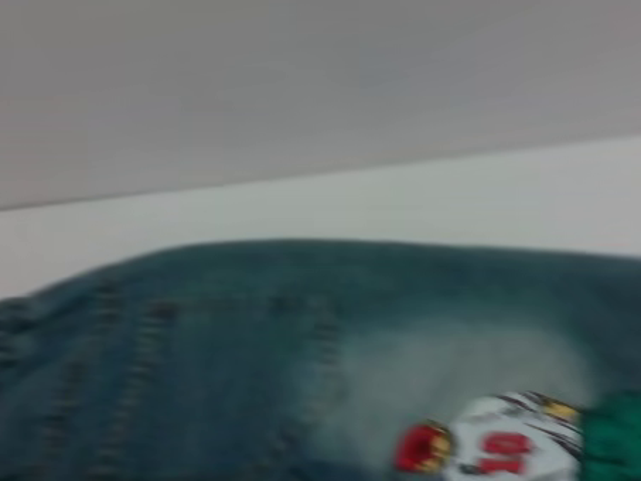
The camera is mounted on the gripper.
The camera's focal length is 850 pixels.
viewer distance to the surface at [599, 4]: 0.409 m
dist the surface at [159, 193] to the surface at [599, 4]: 0.333 m
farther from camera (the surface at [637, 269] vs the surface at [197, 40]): The surface at [197, 40]
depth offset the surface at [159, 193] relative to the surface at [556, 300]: 0.197 m
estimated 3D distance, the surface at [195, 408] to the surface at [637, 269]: 0.241 m
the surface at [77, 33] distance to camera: 0.494 m
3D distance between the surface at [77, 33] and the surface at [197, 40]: 0.070 m
